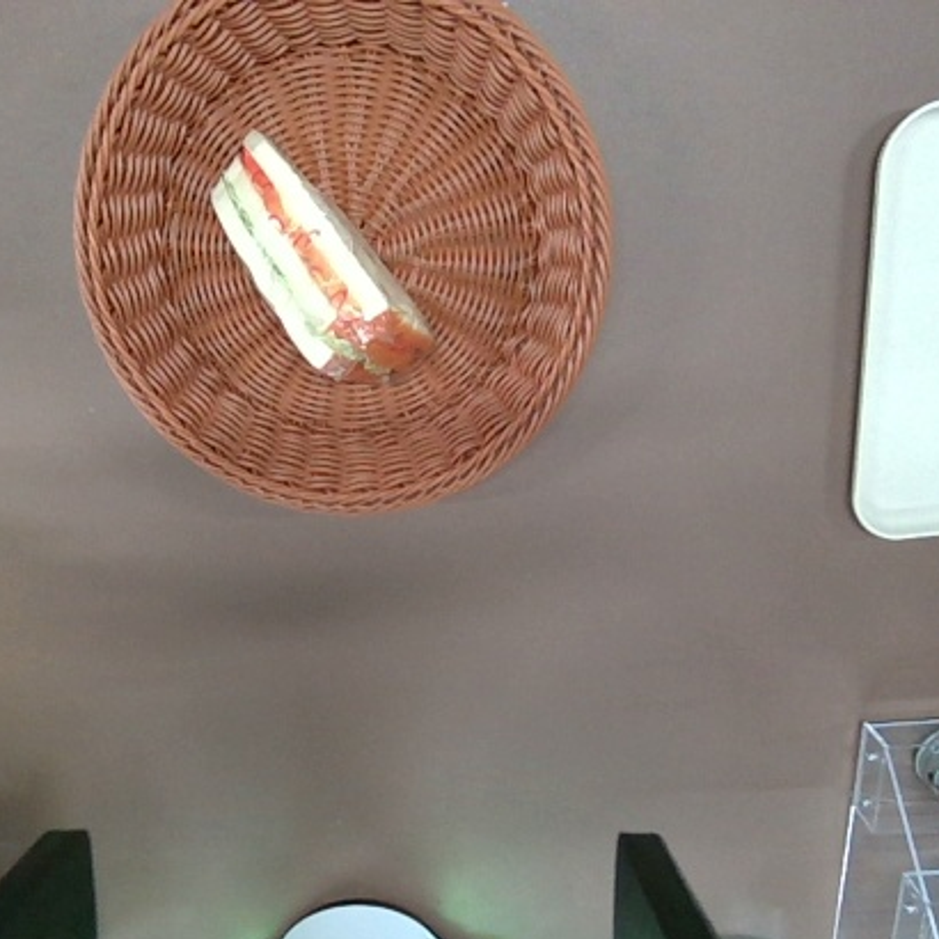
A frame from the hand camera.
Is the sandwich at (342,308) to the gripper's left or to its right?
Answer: left
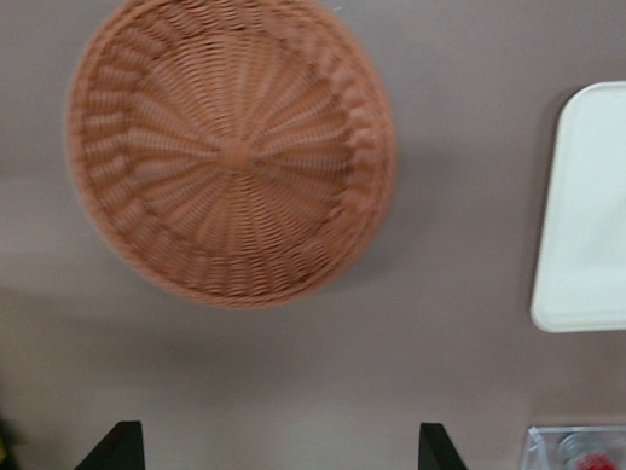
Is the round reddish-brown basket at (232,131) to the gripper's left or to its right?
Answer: left
